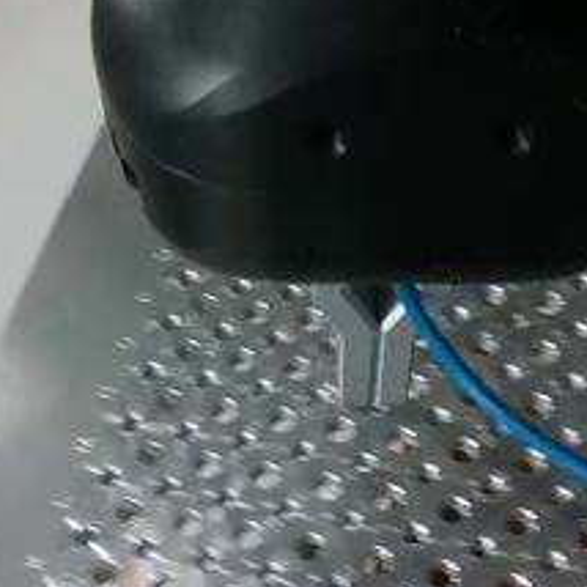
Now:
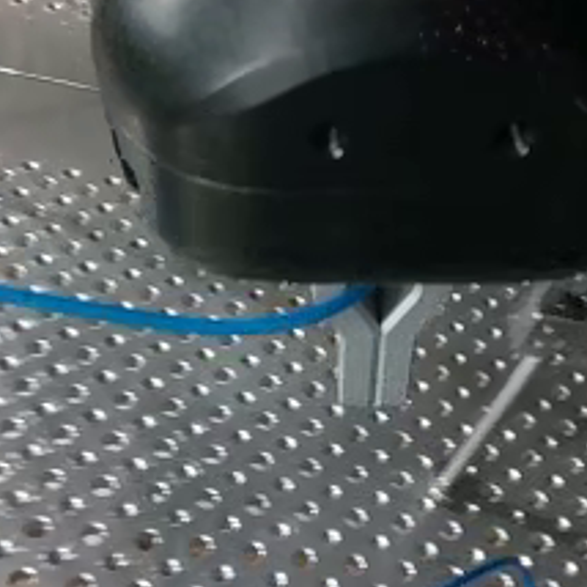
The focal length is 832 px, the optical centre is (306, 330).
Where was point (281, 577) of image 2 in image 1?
out of view
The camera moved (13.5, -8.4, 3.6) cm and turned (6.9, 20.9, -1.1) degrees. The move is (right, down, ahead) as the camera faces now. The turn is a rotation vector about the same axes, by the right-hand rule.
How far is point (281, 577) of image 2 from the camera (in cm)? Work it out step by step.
In image 1: out of view, so can't triangulate
Depth by eye ≈ 31.7 cm
